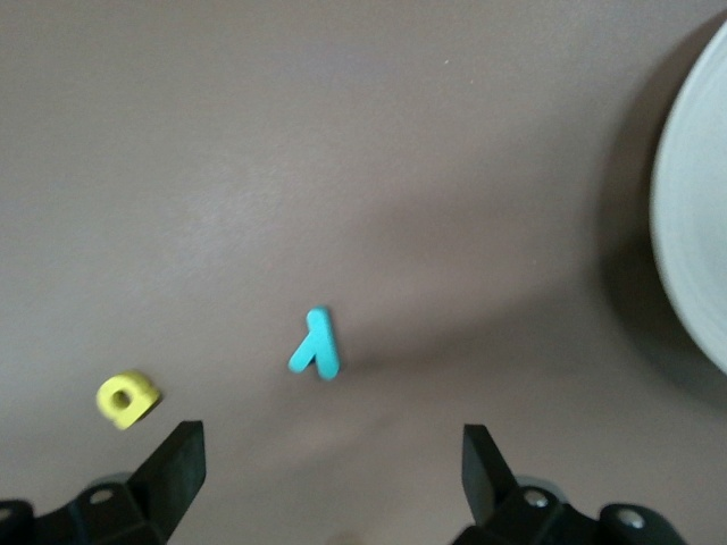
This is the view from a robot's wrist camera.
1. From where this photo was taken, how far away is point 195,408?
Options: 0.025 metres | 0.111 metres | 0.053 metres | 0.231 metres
0.231 metres
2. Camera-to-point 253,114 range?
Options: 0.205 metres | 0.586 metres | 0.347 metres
0.205 metres
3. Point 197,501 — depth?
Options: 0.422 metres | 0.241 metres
0.241 metres
